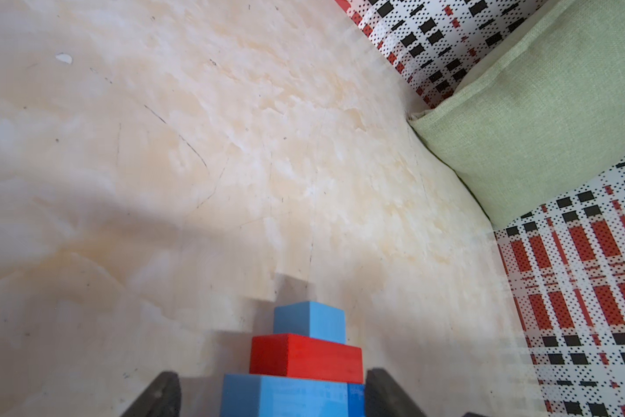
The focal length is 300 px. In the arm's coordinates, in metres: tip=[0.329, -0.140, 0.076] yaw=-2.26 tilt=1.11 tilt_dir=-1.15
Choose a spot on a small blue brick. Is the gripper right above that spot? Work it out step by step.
Small blue brick: at (309, 318)
Going straight down, the gripper lands at: (179, 382)
Offset right in the image: about 0.060 m
Offset up in the image: about 0.030 m
Image right, in the arm's axes = (cos(yaw), sin(yaw)) = (cos(-2.26), sin(-2.26)) = (-0.636, -0.772)
Image up, in the arm's axes = (-sin(yaw), cos(yaw)) = (0.772, -0.636)
Move = offset right * image right + offset up * image up = 0.060 * (-0.636, -0.772) + 0.030 * (0.772, -0.636) = (-0.015, -0.065) m
Goal = tip + move = (0.329, -0.140) + (-0.015, -0.065) = (0.314, -0.205) m
Distance to move = sqrt((-0.015)^2 + (-0.065)^2) = 0.067 m
Lined up (within 0.02 m)? 0.067 >= 0.02, so no
